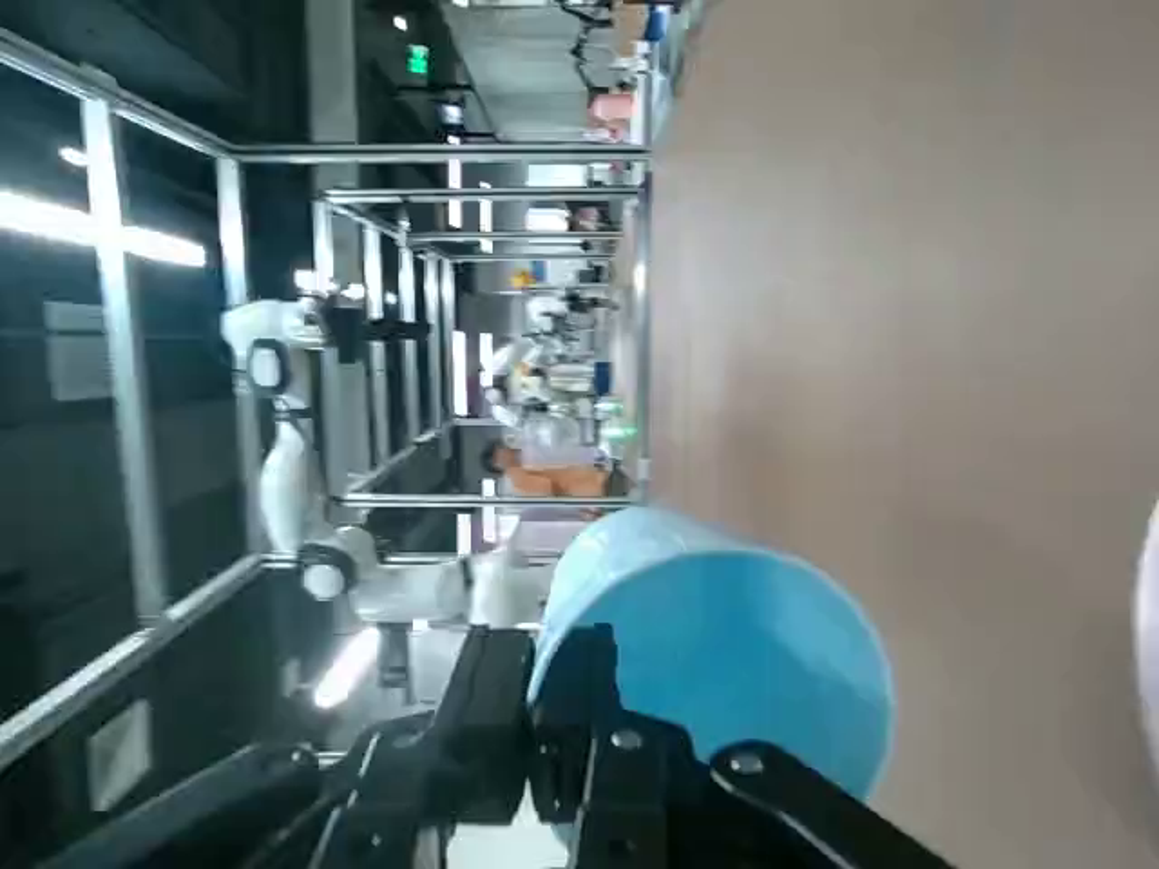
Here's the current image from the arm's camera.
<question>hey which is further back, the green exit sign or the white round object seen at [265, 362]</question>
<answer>the green exit sign</answer>
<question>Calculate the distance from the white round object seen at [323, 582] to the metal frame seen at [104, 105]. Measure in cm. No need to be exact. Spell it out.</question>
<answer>one hundred ten centimetres</answer>
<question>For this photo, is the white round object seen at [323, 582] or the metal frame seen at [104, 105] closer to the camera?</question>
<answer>the white round object</answer>
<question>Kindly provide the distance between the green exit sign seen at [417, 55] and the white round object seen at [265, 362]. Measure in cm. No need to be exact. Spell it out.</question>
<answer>six hundred fifty-six centimetres</answer>
